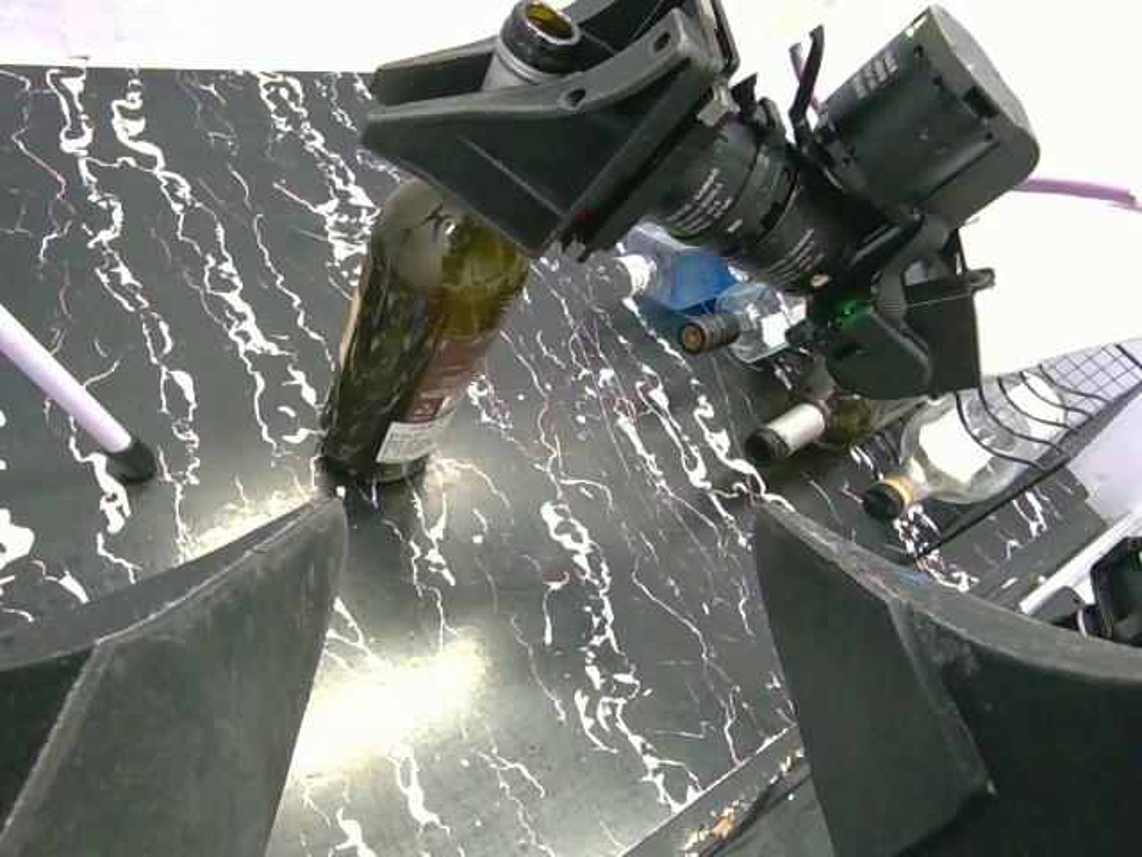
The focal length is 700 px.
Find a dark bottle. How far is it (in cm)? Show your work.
Pixel: (830, 418)
Endpoints: (797, 378), (845, 447)
Apparent span = sqrt((845 - 797)^2 + (447 - 378)^2) = 84 px
True span: about 6.7 cm
Depth = focal length * true span / apparent span = 700 * 6.7 / 84 = 55.8 cm
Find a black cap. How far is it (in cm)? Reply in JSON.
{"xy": [768, 447], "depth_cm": 49.8}
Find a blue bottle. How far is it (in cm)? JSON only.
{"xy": [675, 275], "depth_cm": 57.7}
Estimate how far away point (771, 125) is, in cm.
26.4
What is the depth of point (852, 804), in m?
0.10
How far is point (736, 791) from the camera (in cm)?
41.7
